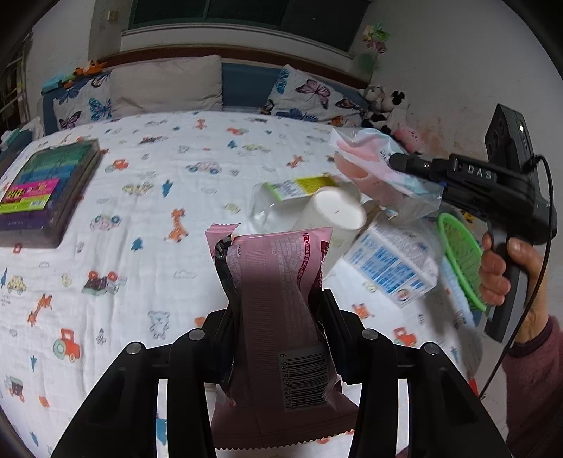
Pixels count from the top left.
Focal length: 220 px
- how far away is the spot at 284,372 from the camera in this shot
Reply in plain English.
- About 0.077 m.
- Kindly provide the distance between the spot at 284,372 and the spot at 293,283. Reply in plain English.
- Straight line: 0.042 m.
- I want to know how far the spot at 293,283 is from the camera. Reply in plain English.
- Roughly 0.101 m.
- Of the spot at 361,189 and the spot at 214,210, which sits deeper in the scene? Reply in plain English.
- The spot at 214,210 is deeper.
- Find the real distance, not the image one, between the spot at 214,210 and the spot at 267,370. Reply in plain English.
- About 0.218 m, straight-line.
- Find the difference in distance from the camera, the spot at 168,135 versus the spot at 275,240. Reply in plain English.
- The spot at 168,135 is farther by 0.234 m.
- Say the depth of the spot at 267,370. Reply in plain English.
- Approximately 0.078 m.
